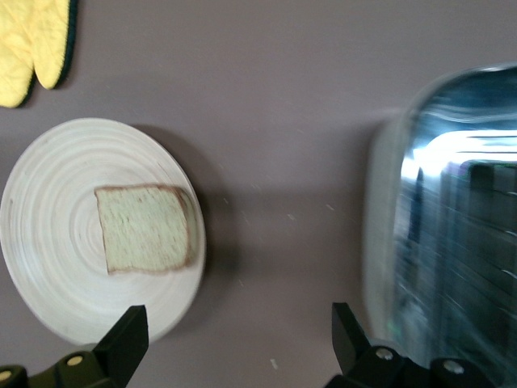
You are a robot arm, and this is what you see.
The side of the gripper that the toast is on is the left.
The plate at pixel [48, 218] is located 40.9 centimeters from the end effector's fingertips.
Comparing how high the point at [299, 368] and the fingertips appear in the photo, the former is lower.
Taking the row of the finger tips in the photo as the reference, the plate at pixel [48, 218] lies above it.
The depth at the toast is 40.5 centimeters.
